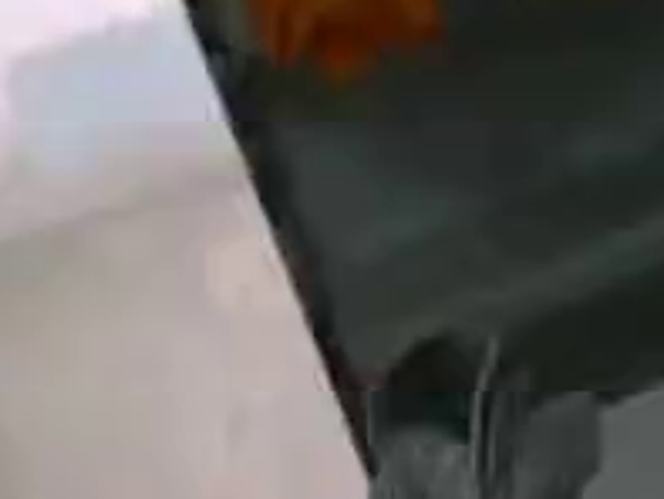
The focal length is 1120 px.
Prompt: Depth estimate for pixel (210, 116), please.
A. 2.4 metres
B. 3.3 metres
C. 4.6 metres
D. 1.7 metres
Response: D. 1.7 metres

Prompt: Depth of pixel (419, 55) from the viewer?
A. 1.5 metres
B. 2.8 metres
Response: A. 1.5 metres

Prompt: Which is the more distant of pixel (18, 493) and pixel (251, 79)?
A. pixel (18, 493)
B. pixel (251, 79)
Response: A. pixel (18, 493)

